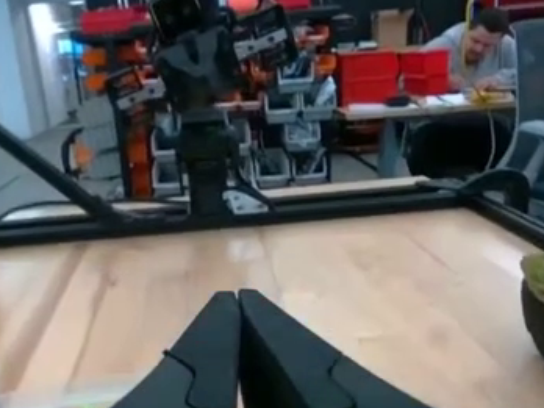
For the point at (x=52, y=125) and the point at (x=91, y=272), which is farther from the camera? The point at (x=52, y=125).
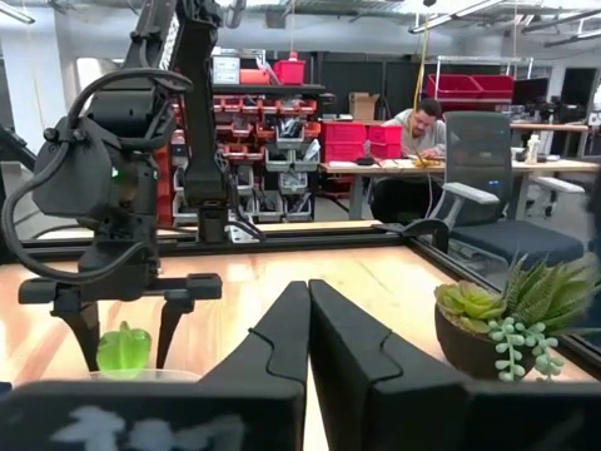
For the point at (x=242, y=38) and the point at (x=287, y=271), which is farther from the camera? The point at (x=242, y=38).
